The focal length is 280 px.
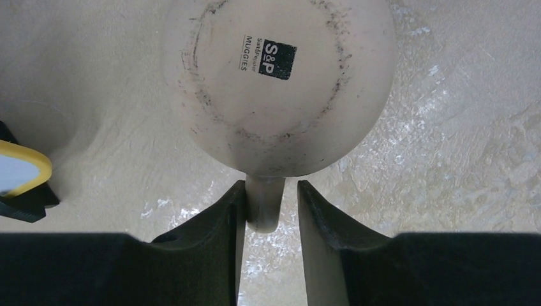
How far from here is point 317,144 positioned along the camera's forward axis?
0.104 metres

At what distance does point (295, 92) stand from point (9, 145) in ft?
0.520

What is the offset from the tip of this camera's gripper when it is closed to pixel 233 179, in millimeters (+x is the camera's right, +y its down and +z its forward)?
(-28, 0, 48)

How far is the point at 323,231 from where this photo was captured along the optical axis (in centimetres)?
8.0

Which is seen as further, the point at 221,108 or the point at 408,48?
the point at 408,48

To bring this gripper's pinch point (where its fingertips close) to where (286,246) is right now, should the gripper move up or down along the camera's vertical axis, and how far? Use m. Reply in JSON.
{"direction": "down", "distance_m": 0.052}

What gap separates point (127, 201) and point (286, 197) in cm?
12.0

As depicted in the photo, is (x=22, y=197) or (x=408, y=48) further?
(x=22, y=197)

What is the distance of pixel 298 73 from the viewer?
0.305ft

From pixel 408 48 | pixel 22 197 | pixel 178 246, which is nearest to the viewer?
pixel 178 246

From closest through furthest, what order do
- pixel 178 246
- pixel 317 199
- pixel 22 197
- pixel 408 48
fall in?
pixel 178 246 < pixel 317 199 < pixel 408 48 < pixel 22 197

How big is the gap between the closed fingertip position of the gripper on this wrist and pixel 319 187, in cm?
5.5

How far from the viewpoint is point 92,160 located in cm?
20.1

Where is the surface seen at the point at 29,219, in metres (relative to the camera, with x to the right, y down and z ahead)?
(-0.172, 0.043, 0.192)

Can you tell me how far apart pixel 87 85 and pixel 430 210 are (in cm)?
25.2

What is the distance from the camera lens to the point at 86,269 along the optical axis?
32 millimetres

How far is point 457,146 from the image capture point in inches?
7.07

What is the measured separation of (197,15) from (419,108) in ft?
0.476

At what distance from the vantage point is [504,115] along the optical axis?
17.2cm

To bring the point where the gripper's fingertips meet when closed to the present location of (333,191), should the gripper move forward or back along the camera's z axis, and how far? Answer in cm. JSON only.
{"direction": "forward", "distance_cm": 4.5}

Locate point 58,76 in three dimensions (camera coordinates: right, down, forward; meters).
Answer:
(-0.147, -0.055, 0.185)

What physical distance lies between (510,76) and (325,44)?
0.484 feet

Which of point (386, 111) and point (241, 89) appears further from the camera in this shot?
point (386, 111)

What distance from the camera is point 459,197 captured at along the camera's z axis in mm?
189

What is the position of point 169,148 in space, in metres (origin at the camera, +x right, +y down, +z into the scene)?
(-0.075, -0.007, 0.194)

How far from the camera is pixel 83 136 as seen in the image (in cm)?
19.6

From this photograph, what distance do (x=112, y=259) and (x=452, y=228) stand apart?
0.222 m
